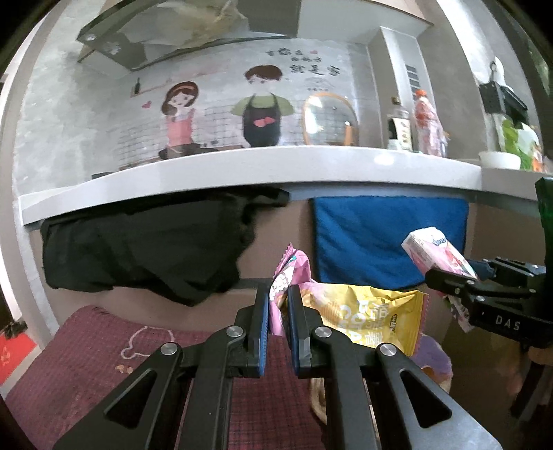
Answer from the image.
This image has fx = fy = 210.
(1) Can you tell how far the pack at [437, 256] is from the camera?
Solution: 14.5 cm
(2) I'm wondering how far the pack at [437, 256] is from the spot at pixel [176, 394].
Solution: 19.9 cm
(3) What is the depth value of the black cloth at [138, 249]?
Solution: 30.3 cm
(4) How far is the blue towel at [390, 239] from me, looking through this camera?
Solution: 32.8 cm
